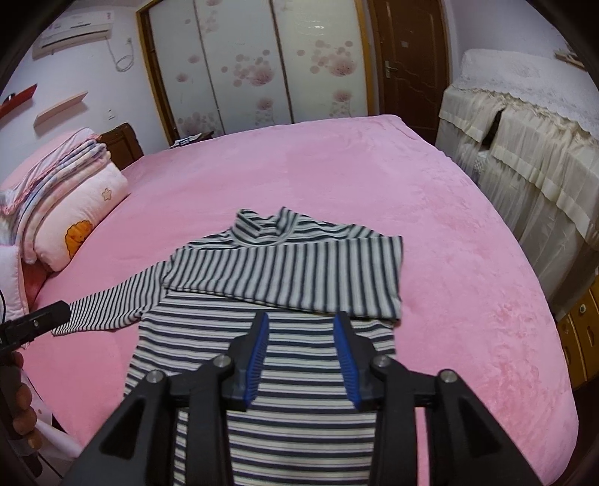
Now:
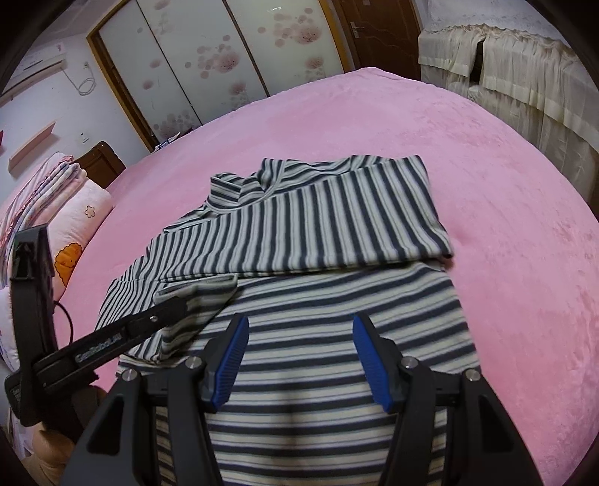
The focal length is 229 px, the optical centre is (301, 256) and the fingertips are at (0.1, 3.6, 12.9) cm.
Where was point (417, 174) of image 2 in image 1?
[394, 253]
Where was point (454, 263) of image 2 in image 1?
[401, 324]
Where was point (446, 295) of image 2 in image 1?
[388, 344]
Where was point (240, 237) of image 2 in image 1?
[256, 271]
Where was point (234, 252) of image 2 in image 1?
[249, 282]
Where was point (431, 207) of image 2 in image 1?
[395, 282]
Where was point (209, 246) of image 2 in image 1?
[230, 272]
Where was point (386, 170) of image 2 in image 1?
[373, 244]
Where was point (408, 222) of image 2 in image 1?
[376, 290]
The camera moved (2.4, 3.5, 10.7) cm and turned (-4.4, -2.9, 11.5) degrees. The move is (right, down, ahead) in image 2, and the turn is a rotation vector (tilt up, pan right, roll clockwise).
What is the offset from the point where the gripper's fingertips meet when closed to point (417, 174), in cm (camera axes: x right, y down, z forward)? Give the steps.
Match in image 1: (394, 253)
Lens distortion: too large to triangulate
Depth by eye ~ 24.3 cm
Right of the camera ~ 14.4 cm
Down from the camera ~ -10.2 cm
From the fingertips = (right, down, depth) - fingertips = (14.4, -10.2, 24.3) - (0.1, 3.6, 12.9) = (14.3, -13.8, 11.4) cm
Between the fingers? no
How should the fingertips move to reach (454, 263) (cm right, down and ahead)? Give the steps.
Match in image 1: (401, 324)
Lens distortion: too large to triangulate
Depth by eye ~ 17.6 cm
Right of the camera ~ 14.0 cm
Down from the camera ~ 0.6 cm
From the fingertips = (right, down, depth) - fingertips = (14.0, 0.6, 17.6) - (0.1, 3.6, 12.9) = (13.9, -3.0, 4.7) cm
Between the fingers? no
